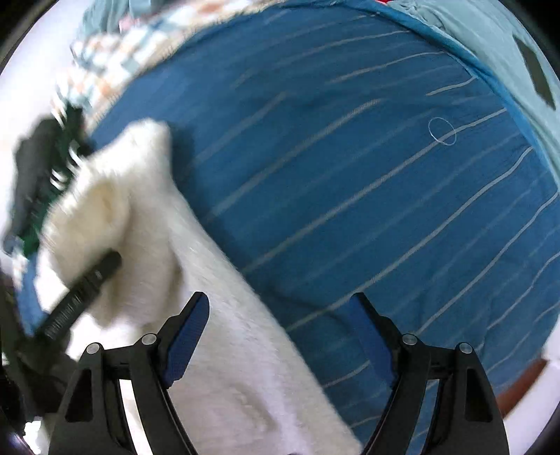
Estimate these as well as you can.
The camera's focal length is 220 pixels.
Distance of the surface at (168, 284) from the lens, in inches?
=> I'd say 6.1 inches.
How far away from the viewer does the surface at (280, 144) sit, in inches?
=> The camera is 6.7 inches from the surface at (280, 144).
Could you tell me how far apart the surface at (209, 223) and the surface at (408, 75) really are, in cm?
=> Approximately 26.6 centimetres.
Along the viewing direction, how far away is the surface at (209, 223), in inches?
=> The surface at (209, 223) sits about 6.9 inches away.
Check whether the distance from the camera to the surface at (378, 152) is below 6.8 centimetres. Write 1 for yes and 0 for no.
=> 0
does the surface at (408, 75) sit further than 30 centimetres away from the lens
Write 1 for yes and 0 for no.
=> 0
